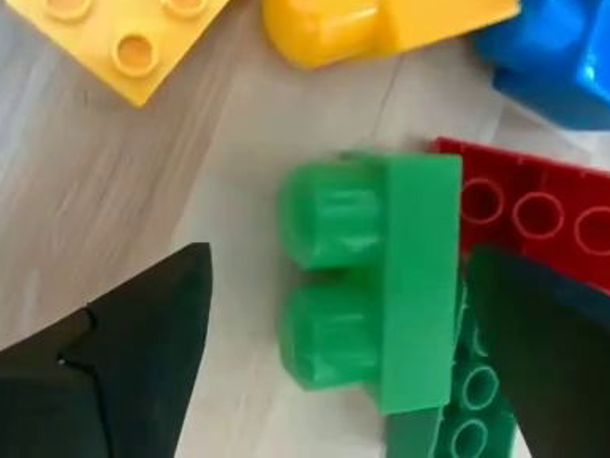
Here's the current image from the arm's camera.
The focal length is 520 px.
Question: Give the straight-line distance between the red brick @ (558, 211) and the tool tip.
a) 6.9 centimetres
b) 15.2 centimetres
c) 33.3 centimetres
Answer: a) 6.9 centimetres

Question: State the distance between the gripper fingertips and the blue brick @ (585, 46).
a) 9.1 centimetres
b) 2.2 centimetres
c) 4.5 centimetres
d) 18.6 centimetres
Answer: a) 9.1 centimetres

